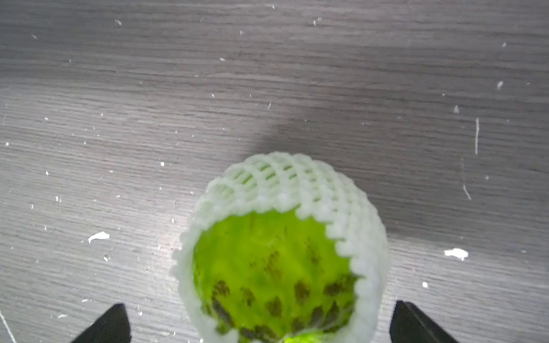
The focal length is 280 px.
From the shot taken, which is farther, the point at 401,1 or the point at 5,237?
the point at 5,237

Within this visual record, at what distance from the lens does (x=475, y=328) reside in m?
0.147

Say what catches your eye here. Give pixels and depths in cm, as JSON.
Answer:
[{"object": "table", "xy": [271, 37], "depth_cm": 14.5}]

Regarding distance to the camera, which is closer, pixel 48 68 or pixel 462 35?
pixel 462 35

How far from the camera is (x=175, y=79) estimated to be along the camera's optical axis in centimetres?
15.7

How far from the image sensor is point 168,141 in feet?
0.533

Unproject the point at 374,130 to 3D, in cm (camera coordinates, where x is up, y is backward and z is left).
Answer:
(2.0, -14.3, -5.1)

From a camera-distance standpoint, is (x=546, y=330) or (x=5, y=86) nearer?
(x=546, y=330)

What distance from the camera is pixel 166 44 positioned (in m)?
0.155

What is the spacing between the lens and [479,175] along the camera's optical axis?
0.452ft

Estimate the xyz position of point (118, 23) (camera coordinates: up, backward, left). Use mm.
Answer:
(82, -158, 93)

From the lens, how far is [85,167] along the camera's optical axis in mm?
174

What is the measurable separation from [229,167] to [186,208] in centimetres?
3.7

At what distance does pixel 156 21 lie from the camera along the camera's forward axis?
0.154 meters

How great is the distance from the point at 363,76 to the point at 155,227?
0.146 m

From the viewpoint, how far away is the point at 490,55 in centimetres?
13.0

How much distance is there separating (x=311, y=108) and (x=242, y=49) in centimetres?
4.9
